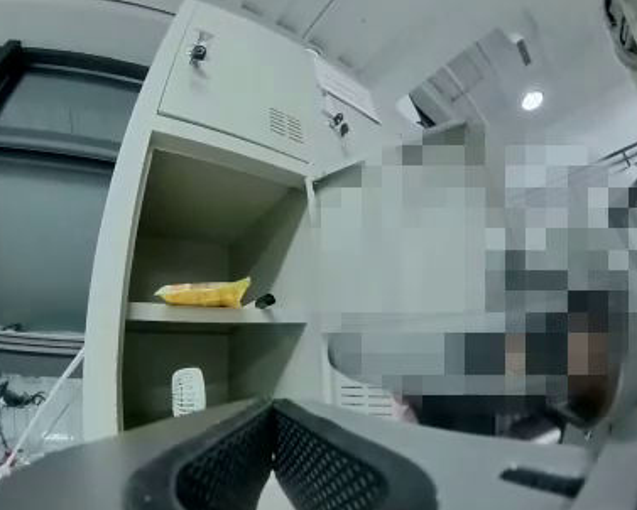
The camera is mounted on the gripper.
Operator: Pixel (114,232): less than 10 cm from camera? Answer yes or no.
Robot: no
